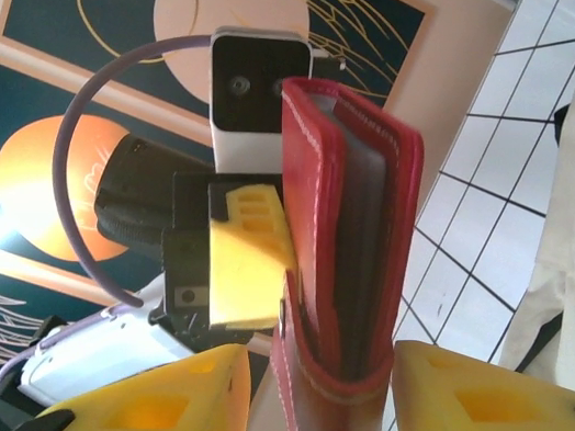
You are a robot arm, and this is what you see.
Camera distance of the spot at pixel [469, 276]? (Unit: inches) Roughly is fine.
21 inches
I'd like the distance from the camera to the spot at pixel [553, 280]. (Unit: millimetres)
357 millimetres
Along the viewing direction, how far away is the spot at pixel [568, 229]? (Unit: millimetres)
329 millimetres
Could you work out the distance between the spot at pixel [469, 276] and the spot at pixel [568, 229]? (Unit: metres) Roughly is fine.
0.21 metres
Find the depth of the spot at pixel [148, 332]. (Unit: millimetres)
335 millimetres
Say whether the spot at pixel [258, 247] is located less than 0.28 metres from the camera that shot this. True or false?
True
